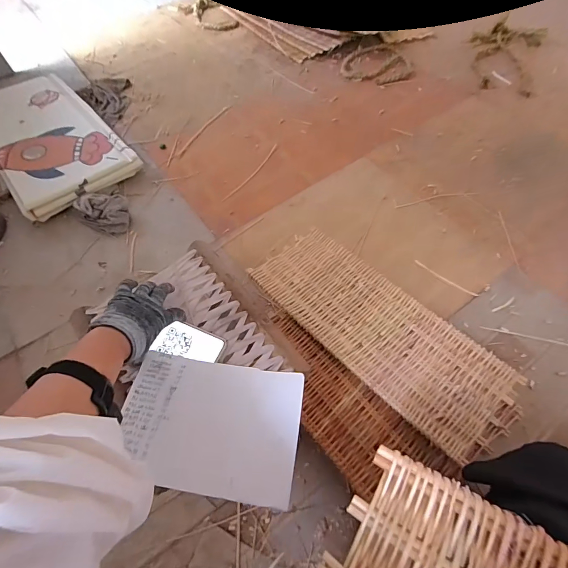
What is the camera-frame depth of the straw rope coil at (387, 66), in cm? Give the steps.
Edge pixels: (339, 72), (408, 60)
True size across the view ≈ 28.7 cm
Size in pixels = √((408 - 339)² + (72 - 60)²) = 70 px
Focal length ≈ 340 px
Distance = focal length × true size / size in pixels = 340 × 28.7 / 70 = 139.4 cm
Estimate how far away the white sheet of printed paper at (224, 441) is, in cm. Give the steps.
Edge pixels: (121, 413), (298, 438)
True size across the view ≈ 24.4 cm
Size in pixels = √((298 - 121)² + (438 - 413)²) = 179 px
Distance = focal length × true size / size in pixels = 340 × 24.4 / 179 = 46.3 cm
